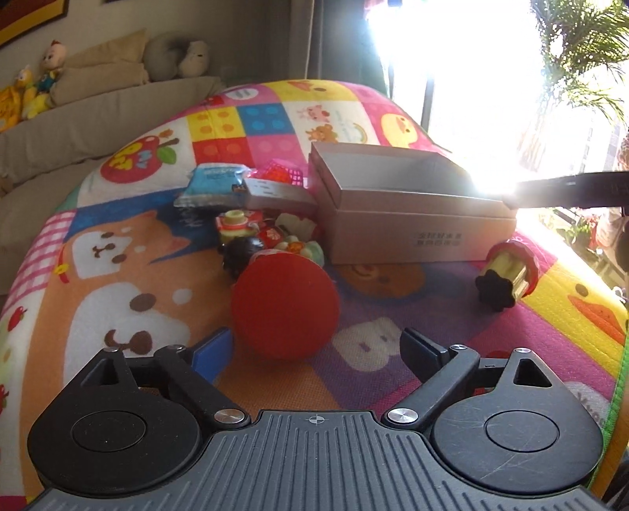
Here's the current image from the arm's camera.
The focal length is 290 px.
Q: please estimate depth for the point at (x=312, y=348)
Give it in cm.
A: 16.4 cm
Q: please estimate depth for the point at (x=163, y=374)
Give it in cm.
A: 7.8 cm
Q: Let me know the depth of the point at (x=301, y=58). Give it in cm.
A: 79.4 cm
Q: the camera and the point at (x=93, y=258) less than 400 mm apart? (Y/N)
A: Y
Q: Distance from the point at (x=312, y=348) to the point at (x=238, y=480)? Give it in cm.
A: 12.4 cm
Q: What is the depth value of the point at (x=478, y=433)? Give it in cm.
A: 4.9 cm
